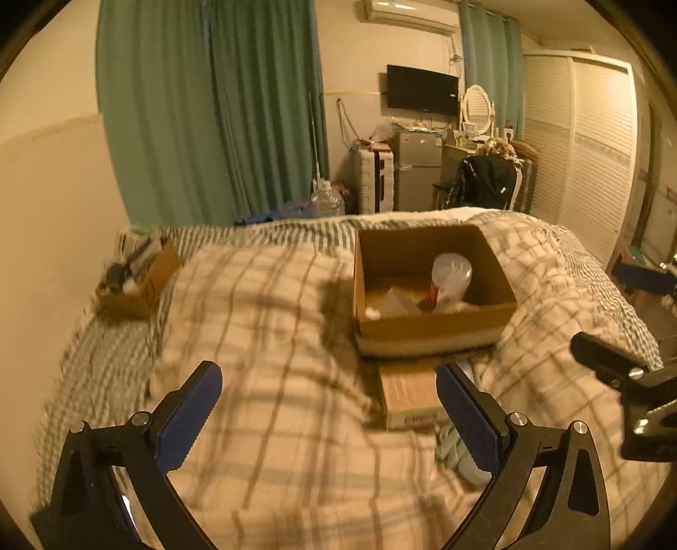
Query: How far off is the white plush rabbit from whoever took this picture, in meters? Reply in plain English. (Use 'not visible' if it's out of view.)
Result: not visible
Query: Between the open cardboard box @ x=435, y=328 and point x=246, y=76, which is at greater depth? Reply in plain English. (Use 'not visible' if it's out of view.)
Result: It would be point x=246, y=76.
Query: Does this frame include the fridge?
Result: yes
